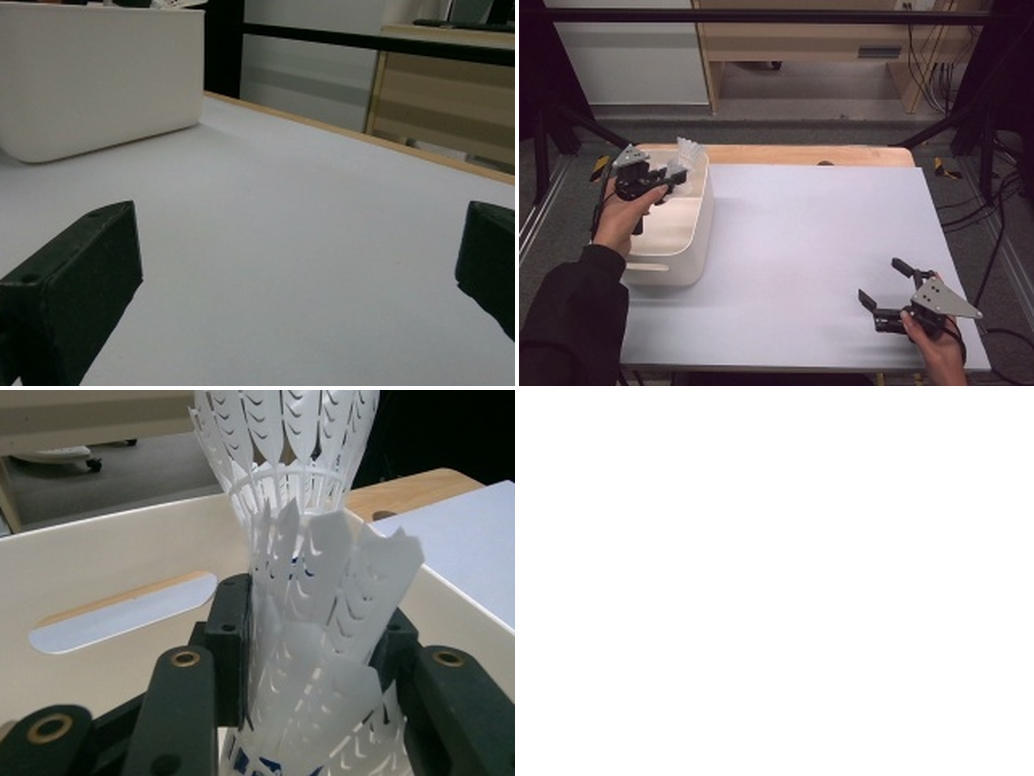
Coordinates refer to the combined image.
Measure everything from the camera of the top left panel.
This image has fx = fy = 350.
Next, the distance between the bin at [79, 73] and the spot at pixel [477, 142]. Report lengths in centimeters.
139.1 cm
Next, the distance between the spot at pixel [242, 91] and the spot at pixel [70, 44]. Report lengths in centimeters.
169.2 cm
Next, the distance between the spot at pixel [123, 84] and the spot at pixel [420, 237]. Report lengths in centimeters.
33.3 cm
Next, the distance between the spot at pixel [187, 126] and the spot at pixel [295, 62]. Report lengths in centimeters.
134.0 cm
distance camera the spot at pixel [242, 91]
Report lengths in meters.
1.962 m
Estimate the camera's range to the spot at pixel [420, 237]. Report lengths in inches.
10.9 in
